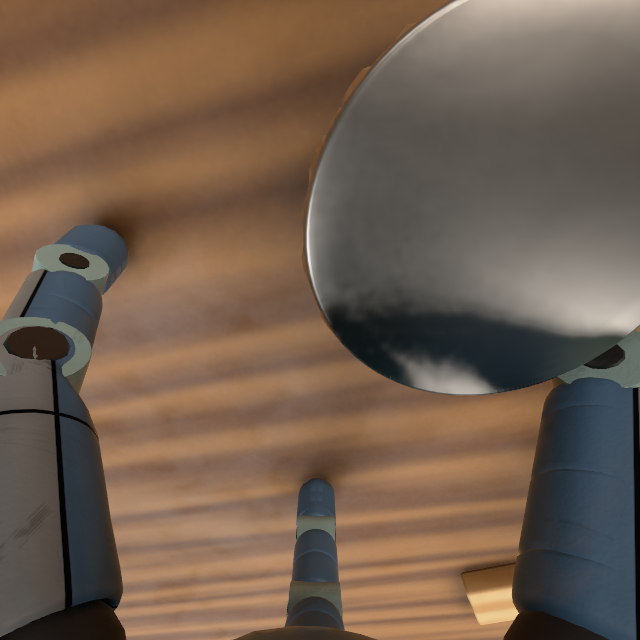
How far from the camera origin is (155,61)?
0.303ft

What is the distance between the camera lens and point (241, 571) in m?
0.221

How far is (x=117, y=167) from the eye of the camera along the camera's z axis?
0.105 m

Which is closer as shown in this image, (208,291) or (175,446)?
(208,291)

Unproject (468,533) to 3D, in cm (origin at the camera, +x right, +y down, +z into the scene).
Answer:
(8.6, 12.3, 19.8)

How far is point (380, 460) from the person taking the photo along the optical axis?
0.169 meters

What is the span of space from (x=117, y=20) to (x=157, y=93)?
17 millimetres

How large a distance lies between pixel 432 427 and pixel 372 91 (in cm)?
14.5

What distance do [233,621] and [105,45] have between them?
0.340 m

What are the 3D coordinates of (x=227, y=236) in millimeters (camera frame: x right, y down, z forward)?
(-31, -28, 115)

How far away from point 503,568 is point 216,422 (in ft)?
0.656

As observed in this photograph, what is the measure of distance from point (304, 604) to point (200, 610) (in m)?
0.200

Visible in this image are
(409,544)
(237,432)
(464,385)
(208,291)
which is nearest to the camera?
(464,385)

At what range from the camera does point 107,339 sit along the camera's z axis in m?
0.135

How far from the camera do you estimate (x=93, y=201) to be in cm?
11.0

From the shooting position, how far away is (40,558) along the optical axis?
0.042 meters

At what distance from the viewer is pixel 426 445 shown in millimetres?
163

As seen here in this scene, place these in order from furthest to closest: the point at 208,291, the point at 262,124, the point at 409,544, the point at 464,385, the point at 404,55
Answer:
1. the point at 409,544
2. the point at 208,291
3. the point at 262,124
4. the point at 464,385
5. the point at 404,55

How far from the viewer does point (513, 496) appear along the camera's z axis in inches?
7.14

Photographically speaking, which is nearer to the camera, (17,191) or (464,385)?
(464,385)

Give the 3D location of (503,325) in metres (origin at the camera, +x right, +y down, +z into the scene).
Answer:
(0.033, 0.001, 0.061)

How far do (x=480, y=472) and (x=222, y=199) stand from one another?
172 mm

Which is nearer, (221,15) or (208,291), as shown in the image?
(221,15)
